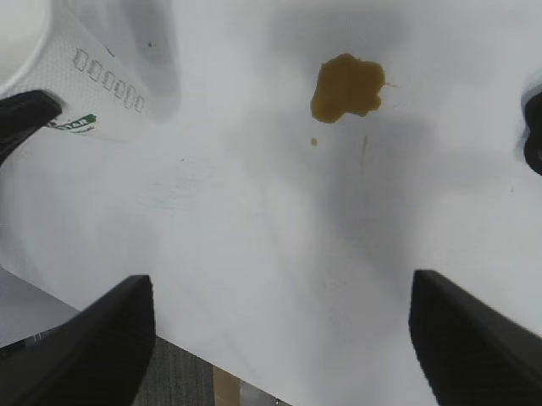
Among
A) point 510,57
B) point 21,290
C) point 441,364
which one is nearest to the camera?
point 441,364

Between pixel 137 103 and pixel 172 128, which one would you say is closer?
pixel 137 103

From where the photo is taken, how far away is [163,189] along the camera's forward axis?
0.44 meters

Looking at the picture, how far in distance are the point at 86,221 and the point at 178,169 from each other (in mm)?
172

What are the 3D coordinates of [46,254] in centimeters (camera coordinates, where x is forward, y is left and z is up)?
(58.4, 30.7, -7.6)

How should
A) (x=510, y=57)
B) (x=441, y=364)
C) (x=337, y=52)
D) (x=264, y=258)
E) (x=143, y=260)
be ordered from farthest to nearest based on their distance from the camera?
(x=143, y=260), (x=264, y=258), (x=337, y=52), (x=510, y=57), (x=441, y=364)

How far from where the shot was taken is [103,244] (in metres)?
0.51

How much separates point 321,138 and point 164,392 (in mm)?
1742

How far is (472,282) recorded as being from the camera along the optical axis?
0.29 metres

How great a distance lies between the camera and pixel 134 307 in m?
0.10

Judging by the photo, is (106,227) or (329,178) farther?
(106,227)

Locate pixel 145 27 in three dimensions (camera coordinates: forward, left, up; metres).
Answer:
(0.427, 0.128, 0.167)

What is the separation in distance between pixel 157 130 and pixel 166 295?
17.4 cm

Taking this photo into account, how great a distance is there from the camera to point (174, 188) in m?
0.43

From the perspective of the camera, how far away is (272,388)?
401 millimetres

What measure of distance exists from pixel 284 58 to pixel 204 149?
0.377ft

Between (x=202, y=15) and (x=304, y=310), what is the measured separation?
0.897 ft

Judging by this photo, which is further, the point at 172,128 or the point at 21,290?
the point at 21,290

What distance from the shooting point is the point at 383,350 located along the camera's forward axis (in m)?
0.33

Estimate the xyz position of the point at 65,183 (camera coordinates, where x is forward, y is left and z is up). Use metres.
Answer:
(0.541, 0.261, 0.017)

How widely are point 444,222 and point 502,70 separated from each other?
0.10 m

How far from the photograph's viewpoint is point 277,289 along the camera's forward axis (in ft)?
1.25

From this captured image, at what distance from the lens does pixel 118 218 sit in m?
0.49
